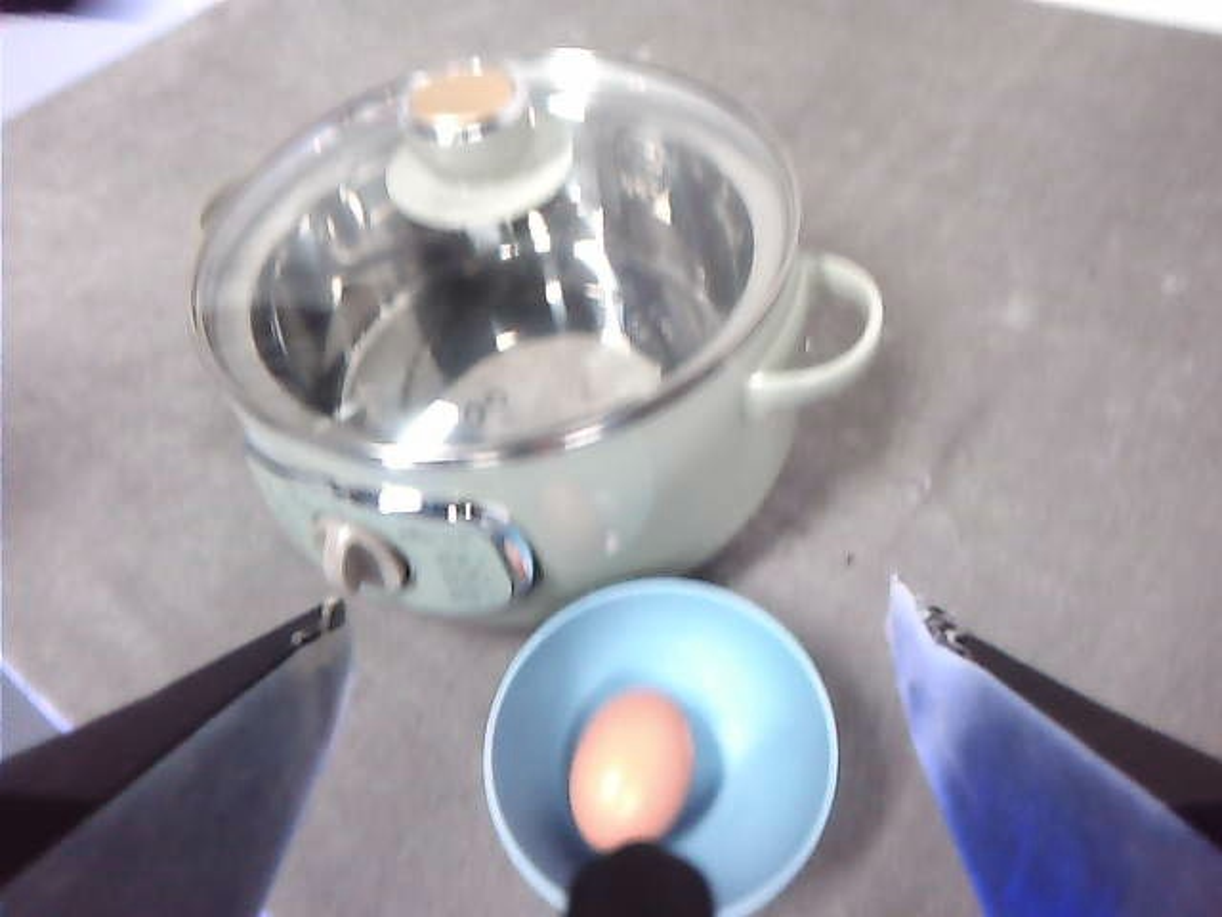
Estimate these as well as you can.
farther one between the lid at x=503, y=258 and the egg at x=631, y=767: The lid.
